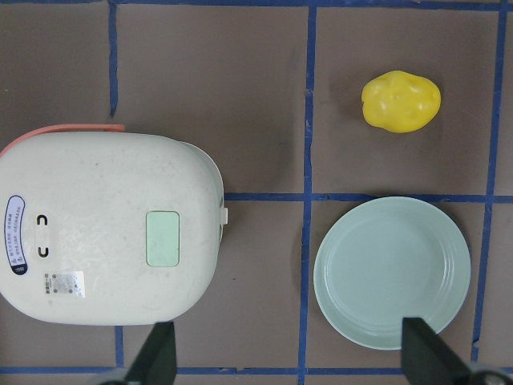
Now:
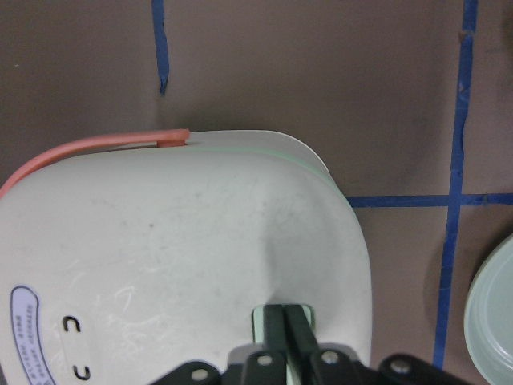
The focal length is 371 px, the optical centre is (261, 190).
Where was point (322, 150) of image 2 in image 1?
[220, 159]
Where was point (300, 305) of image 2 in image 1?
[172, 211]
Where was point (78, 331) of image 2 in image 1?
[46, 224]
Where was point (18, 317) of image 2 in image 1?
[10, 214]
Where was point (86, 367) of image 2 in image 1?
[46, 248]
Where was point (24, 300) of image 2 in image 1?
[16, 204]
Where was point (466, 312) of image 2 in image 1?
[315, 275]
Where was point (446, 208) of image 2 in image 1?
[302, 202]
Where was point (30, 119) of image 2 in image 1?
[10, 126]
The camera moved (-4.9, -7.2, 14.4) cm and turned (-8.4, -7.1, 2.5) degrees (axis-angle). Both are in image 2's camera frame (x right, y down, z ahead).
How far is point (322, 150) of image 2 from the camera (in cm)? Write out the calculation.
Same point in image 1: (220, 159)
Lens distortion: small
With the camera's turn undone = (220, 159) rotated by (8.4, 7.1, -2.5) degrees = (263, 104)
Parallax in x = 263 − 322 = -59 px
Pixels from centre = 263 − 261 = 2 px
Depth = (focal length × move right − pixels from centre × move ahead) ÷ parallax = (371 × (-4.9) − 2 × 14.4) ÷ (-59) = (-1817.9 − 28.8) ÷ (-59) = -1846.7 ÷ (-59) = 31.3 cm
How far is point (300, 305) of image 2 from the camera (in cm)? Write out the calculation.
Same point in image 1: (172, 211)
Lens distortion: small
With the camera's turn undone = (172, 211) rotated by (8.4, 7.1, -2.5) degrees = (219, 159)
Parallax in y = 159 − 305 = -146 px
Pixels from centre = 159 − 190 = -31 px
Depth = (focal length × move down − pixels from centre × move ahead) ÷ parallax = (371 × (-7.2) − (-31) × 14.4) ÷ (-146) = (-2671.2 − (-446.4)) ÷ (-146) = -2224.8 ÷ (-146) = 15.2 cm
